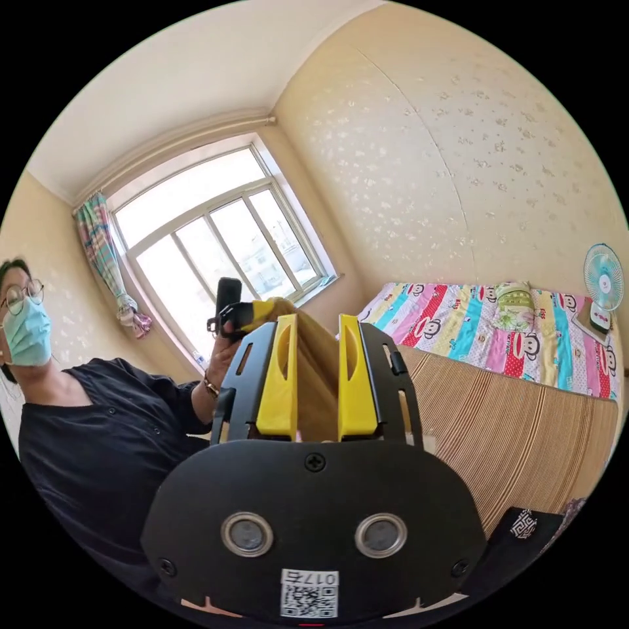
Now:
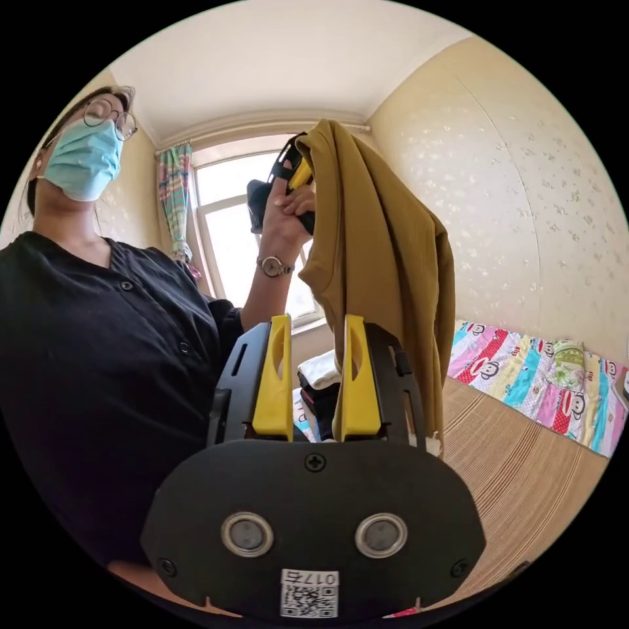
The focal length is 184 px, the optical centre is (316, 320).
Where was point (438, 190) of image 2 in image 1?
[351, 169]
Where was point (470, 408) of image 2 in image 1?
[417, 369]
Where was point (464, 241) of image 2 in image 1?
[385, 212]
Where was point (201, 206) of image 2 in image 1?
[129, 250]
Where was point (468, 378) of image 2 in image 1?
[412, 341]
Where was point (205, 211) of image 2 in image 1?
[135, 254]
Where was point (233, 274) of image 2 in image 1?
[182, 306]
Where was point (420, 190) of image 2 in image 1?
[334, 172]
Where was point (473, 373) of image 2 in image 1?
[417, 335]
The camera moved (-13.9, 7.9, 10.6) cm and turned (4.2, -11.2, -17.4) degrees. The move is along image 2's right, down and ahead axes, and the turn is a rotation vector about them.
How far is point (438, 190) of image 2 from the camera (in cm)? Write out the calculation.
Match in image 1: (351, 169)
Lens distortion: too large to triangulate
Depth ≈ 118.1 cm
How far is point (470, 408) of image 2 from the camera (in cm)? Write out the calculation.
Match in image 1: (417, 369)
Lens distortion: too large to triangulate
Depth ≈ 63.3 cm
